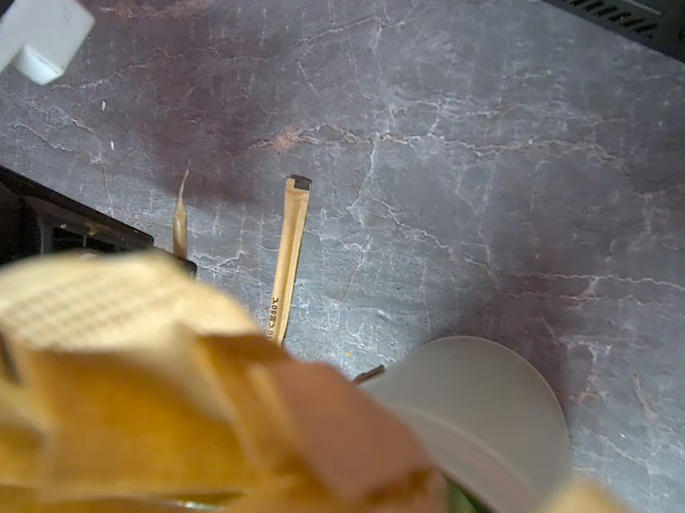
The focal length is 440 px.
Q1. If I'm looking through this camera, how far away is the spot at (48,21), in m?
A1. Somewhere near 0.169 metres.

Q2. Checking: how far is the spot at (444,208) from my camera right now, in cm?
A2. Its depth is about 24.0 centimetres.

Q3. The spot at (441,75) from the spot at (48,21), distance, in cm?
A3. It comes to 17.3 centimetres.

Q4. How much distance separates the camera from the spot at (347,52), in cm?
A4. 27.1 centimetres, roughly.

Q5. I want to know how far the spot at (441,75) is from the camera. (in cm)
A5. Its depth is about 24.5 centimetres.

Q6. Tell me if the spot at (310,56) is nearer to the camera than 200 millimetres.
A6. No.

